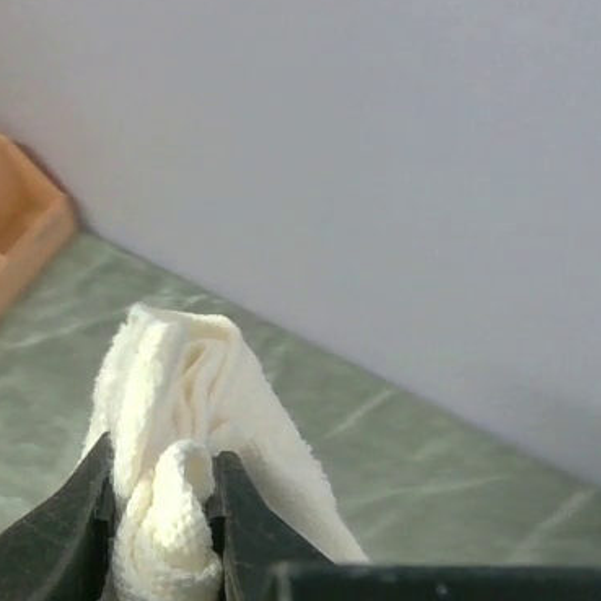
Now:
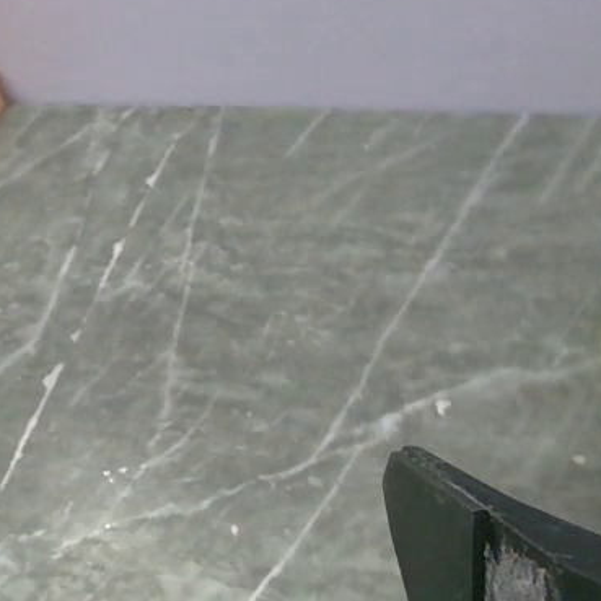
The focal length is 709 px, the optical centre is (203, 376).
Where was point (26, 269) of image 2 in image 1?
[41, 459]
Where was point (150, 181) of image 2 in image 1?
hidden
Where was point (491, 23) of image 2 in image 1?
[581, 417]
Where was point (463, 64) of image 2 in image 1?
[541, 426]
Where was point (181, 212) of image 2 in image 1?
hidden
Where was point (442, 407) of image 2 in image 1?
out of view
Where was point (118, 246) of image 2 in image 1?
hidden
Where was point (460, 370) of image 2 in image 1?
out of view
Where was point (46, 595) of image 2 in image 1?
out of view
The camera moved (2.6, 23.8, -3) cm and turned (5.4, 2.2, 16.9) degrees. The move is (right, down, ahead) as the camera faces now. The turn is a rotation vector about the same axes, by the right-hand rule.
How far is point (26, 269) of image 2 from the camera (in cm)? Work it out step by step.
In image 1: (41, 459)
Lens distortion: small
Without the rotation = (41, 459) rotated by (-5.4, -2.2, -16.9) degrees = (51, 577)
Shift in y = 577 − 269 = 308 px
Pixels from centre = 577 − 376 = 201 px
Depth = (focal length × move down − pixels from centre × move ahead) / shift = (709 × 23.8 − 201 × (-3)) / 308 = (16874.2 − (-603)) / 308 = 17477.2 / 308 = 56.7 cm
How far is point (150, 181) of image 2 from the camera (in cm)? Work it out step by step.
In image 1: hidden, so can't triangulate
Depth ≈ 58.2 cm
